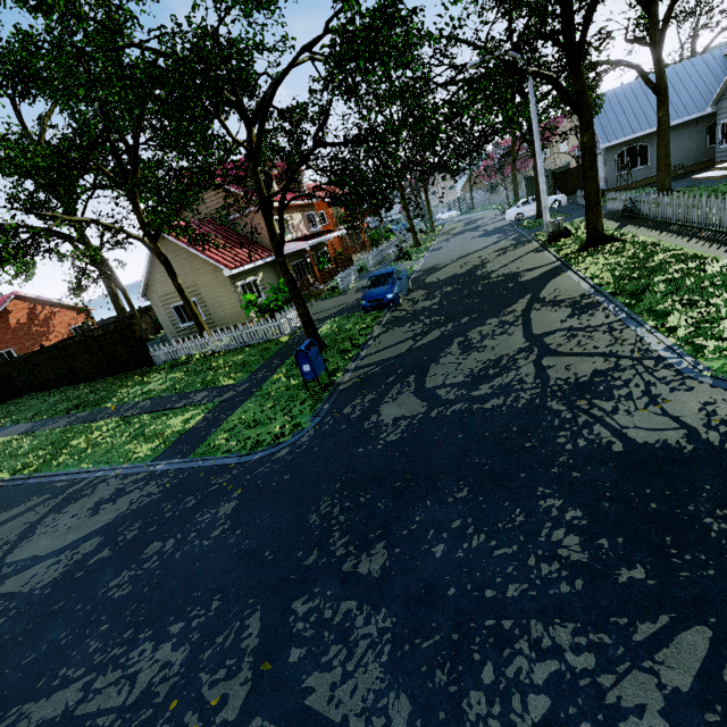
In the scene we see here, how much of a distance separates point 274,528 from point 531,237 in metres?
21.8

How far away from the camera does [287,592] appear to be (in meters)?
4.32

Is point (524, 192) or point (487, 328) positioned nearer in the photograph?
point (487, 328)

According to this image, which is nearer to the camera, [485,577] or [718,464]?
[485,577]

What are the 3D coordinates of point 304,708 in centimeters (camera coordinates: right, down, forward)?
(-51, 302, 319)

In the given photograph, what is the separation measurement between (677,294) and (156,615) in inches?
450

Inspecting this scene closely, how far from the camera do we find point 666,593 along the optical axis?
3.15 meters

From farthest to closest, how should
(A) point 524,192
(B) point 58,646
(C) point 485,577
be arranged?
(A) point 524,192
(B) point 58,646
(C) point 485,577

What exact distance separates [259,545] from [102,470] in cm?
662

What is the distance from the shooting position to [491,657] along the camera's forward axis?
10.2 ft

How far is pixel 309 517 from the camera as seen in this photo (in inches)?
212

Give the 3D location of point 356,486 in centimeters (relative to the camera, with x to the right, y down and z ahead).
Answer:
(-12, 193, 569)

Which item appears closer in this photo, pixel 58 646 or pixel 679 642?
pixel 679 642

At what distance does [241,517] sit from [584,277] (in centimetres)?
1186

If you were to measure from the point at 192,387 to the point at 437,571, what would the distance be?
11819 millimetres

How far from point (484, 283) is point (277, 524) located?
1261 cm

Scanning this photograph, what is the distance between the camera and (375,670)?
3289 millimetres

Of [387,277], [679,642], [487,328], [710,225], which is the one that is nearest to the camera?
[679,642]

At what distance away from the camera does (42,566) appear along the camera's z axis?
6.29 metres

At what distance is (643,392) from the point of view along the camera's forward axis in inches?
223

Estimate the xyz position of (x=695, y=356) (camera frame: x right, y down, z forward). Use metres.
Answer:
(5.60, -0.12, 6.12)

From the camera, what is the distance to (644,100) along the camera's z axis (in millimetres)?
24234

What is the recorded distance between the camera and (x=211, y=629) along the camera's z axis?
4.17 meters
